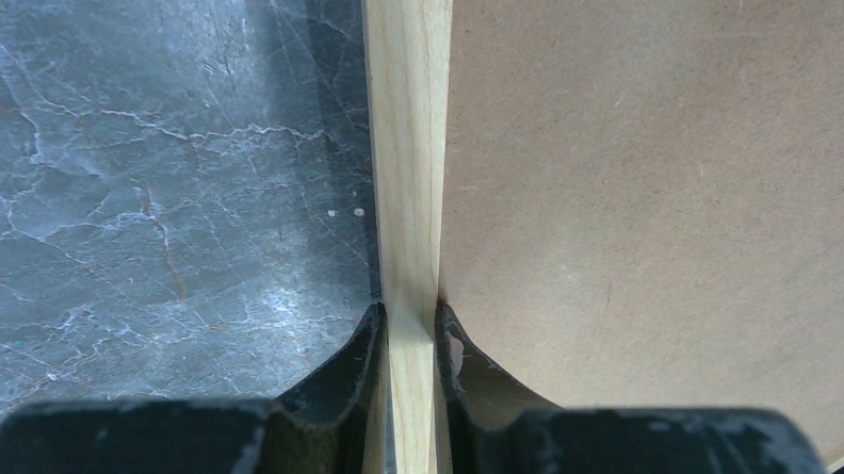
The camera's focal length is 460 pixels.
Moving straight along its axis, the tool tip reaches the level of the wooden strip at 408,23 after 1.4 cm.
